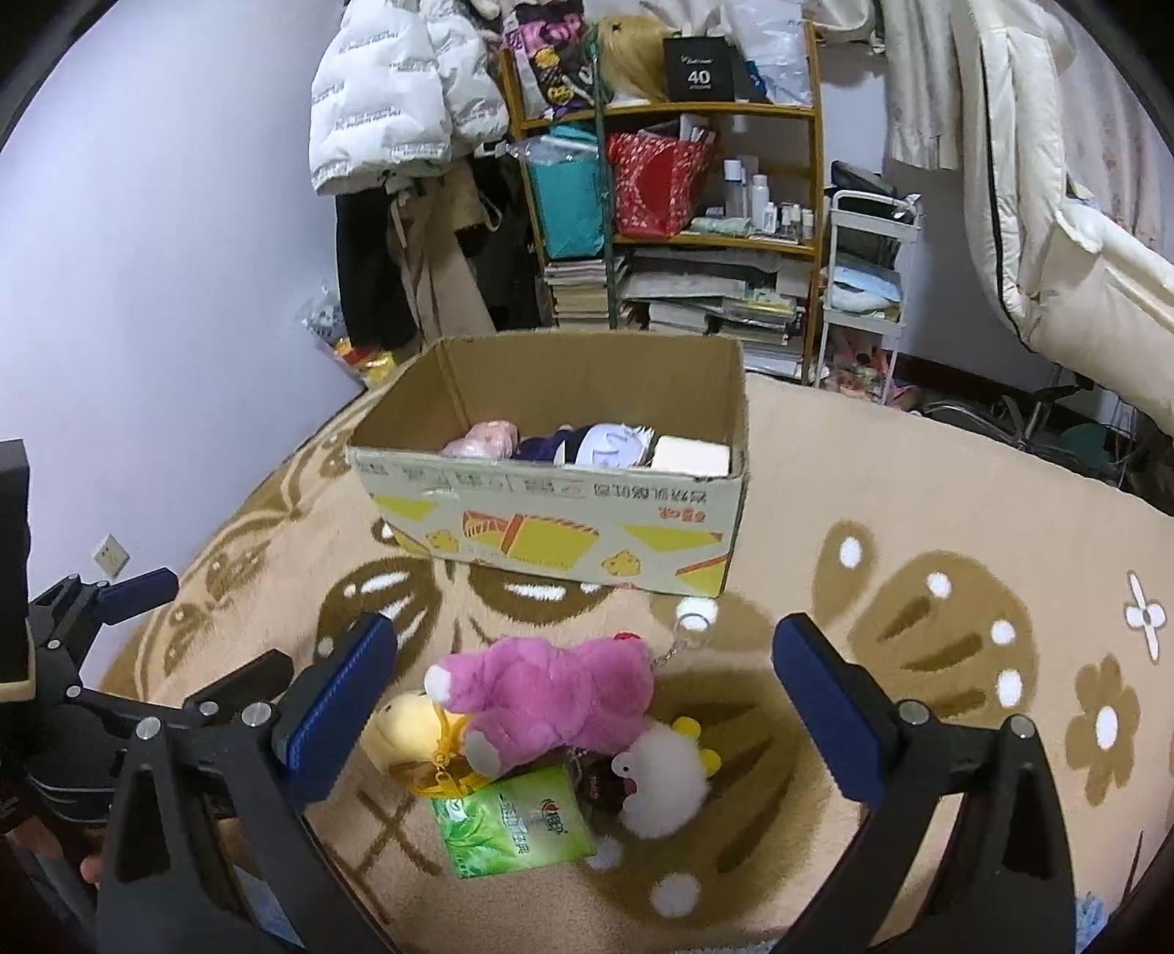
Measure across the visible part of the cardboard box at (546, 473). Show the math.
Actual size ≈ 17.9 cm
Edge pixels: (539, 575), (556, 332)
Size in pixels = √((556 − 539)² + (575 − 332)²) = 244 px
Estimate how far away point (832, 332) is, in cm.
99.0
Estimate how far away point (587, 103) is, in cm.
75.6
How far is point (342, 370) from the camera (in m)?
1.231
